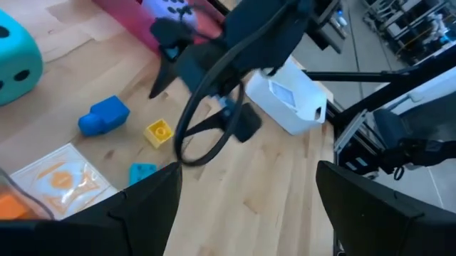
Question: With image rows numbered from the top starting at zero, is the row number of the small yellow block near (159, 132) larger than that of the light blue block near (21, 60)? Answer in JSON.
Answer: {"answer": "yes"}

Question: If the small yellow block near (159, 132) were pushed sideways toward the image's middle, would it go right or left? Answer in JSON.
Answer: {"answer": "right"}

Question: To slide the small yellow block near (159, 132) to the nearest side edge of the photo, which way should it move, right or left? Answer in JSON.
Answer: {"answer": "left"}

